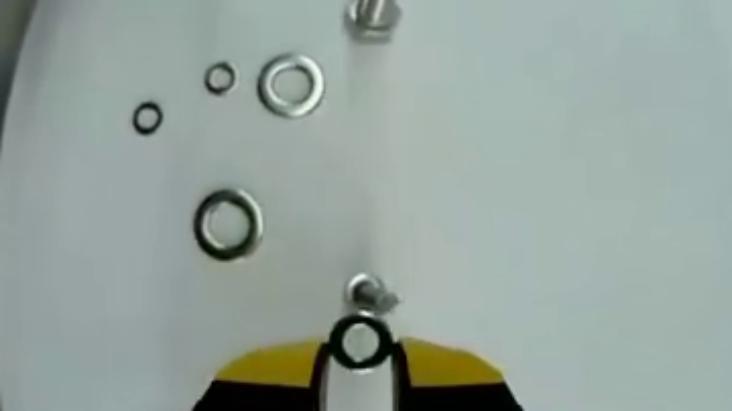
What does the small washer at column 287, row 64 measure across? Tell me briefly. Around 36 mm across.
